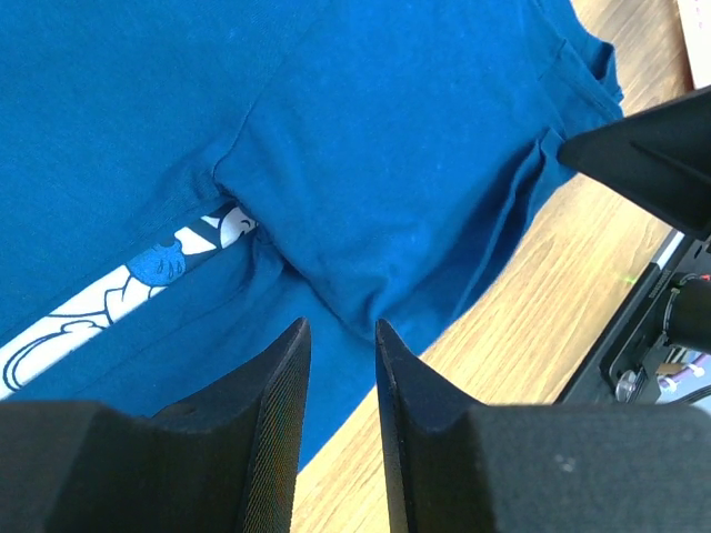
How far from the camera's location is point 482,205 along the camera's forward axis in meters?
0.226

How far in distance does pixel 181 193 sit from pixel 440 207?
0.120 m

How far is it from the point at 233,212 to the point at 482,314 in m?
0.167

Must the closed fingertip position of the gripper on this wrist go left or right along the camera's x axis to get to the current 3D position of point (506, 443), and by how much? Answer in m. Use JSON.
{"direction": "right", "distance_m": 0.017}

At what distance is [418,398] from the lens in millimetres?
80

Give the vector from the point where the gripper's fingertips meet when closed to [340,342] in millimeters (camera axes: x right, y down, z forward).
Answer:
(-2, 15, 59)

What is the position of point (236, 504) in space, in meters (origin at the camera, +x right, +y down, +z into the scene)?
(-0.018, 0.035, 0.064)

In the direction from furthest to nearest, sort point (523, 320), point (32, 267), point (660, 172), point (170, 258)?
1. point (523, 320)
2. point (660, 172)
3. point (170, 258)
4. point (32, 267)

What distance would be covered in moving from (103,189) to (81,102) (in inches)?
1.07

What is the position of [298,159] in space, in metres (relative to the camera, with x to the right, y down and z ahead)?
(-0.024, -0.044, 0.170)

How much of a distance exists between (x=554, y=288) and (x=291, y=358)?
0.253 m

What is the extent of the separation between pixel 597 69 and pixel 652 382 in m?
0.290

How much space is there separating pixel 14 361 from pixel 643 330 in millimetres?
424

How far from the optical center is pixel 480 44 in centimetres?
21.7

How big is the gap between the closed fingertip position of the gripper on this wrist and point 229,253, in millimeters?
59

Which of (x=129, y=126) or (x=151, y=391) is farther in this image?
(x=151, y=391)

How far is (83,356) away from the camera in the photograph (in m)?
0.155

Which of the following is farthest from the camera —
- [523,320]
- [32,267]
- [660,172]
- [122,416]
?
[523,320]

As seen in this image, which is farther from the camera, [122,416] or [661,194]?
[661,194]

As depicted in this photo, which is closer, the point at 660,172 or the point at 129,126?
the point at 129,126

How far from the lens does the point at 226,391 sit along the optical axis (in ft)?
0.276

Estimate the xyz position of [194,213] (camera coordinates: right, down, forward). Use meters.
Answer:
(-0.060, -0.021, 0.159)

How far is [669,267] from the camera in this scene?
1.261ft

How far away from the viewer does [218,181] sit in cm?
14.9

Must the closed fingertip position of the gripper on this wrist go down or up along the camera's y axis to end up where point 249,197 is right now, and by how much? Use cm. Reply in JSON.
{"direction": "up", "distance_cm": 4.5}

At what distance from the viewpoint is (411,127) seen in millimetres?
203

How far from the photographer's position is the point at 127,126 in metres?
0.141
